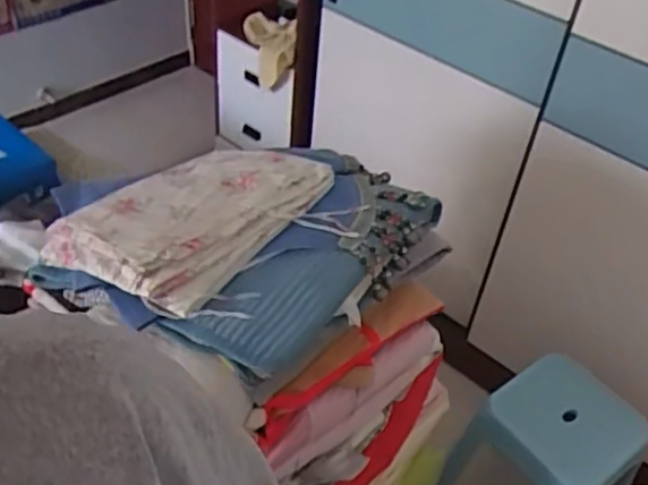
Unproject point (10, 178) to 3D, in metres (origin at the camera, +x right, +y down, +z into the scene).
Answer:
(-0.835, -0.171, 1.856)

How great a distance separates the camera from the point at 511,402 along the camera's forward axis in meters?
1.501

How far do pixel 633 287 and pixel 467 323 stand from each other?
0.531 metres

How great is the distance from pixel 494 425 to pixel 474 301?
0.557 metres

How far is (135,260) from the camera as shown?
0.870 meters

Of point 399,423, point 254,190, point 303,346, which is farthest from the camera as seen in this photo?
point 399,423

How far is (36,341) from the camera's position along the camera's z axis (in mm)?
268

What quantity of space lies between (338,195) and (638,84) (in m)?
0.687

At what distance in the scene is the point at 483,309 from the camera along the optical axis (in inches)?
79.18

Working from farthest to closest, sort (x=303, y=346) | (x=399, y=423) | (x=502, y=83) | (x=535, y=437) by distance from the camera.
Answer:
(x=502, y=83) > (x=535, y=437) > (x=399, y=423) > (x=303, y=346)

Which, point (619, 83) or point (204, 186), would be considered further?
point (619, 83)

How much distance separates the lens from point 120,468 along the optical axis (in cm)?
26.1

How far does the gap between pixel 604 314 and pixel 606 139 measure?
51.7cm

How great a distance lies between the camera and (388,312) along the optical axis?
1078 millimetres

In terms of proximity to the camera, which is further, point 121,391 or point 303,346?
point 303,346

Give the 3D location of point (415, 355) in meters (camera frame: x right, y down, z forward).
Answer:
(0.144, 0.178, 1.086)

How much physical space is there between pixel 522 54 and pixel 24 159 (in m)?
1.309

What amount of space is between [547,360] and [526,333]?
17.98 inches

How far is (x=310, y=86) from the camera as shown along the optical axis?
2526 mm

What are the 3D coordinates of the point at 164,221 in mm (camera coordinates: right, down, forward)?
(-215, -28, 937)

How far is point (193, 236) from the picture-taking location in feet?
2.968

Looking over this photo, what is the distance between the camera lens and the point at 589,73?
1376mm

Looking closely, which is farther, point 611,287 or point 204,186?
point 611,287
